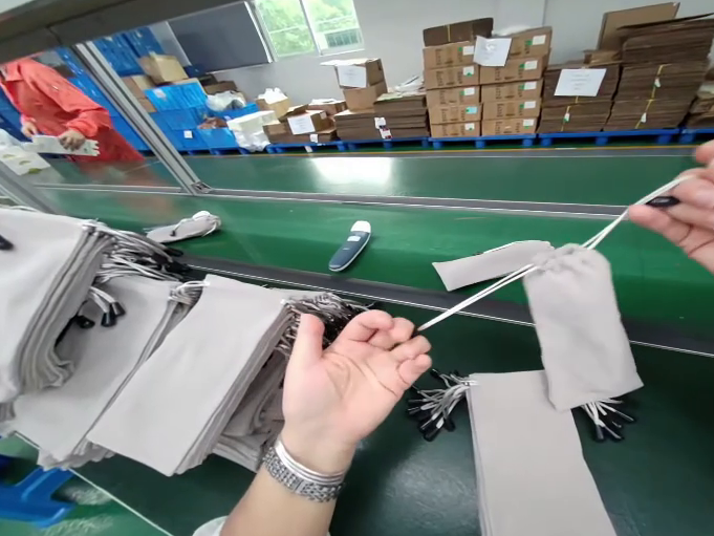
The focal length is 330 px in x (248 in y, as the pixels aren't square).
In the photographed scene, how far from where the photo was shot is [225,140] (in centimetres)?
473.5

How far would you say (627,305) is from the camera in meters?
0.366

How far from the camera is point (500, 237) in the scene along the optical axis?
0.565 meters

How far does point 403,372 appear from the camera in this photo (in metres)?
0.253

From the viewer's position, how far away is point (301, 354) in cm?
25.4

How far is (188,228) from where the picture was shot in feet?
2.633

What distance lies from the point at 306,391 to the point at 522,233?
0.498 m

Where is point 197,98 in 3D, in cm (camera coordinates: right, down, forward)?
(-202.8, -291.4, 471.0)

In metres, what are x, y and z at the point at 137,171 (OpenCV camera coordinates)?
(-1.263, -0.748, 2.164)

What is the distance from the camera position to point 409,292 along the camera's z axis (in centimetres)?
47.5

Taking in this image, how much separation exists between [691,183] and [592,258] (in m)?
0.074

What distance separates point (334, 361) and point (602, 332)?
19.6 cm

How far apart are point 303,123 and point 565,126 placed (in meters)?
2.634

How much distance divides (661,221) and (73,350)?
48.2 cm

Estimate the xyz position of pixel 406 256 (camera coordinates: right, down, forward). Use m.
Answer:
(0.089, -0.025, 0.580)

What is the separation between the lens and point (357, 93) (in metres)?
3.548

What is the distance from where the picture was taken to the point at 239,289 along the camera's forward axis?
1.030ft
